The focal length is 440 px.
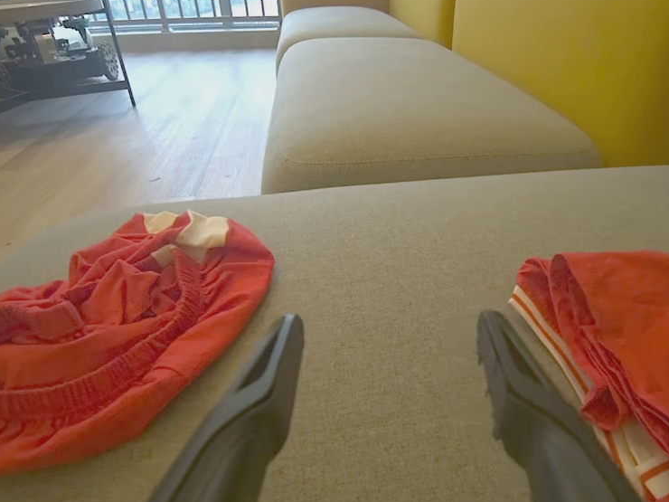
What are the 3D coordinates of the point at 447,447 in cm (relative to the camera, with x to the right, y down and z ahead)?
(5.8, 10.1, 21.5)

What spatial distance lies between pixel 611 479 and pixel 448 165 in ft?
2.199

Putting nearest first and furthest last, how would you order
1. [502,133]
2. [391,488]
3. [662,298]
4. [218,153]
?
[391,488], [662,298], [502,133], [218,153]

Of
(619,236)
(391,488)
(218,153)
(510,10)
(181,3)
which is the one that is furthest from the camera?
(181,3)

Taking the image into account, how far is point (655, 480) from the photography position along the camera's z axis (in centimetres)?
18.0

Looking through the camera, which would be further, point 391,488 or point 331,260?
point 331,260

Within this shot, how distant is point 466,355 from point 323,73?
96.1cm

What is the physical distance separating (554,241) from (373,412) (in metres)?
0.226

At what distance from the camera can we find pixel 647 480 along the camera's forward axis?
0.598 ft

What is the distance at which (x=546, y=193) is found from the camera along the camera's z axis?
44.5 centimetres

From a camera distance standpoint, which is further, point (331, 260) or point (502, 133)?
point (502, 133)

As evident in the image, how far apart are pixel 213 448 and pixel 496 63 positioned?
135.6 cm

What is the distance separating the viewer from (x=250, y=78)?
2851 mm

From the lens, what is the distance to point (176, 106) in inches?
91.75

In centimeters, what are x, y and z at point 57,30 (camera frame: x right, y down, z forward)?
(-162.5, -129.9, 284.7)

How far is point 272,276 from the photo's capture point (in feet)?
1.141

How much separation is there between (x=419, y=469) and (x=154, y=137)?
6.506 ft

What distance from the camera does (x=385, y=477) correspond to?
0.207 meters

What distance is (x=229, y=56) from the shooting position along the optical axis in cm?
345.9

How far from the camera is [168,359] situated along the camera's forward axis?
0.255m

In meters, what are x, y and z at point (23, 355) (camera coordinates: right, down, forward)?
(-0.164, 0.056, 0.245)

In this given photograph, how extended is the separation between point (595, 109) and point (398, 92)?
37.8cm

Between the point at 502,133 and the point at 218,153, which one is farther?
the point at 218,153
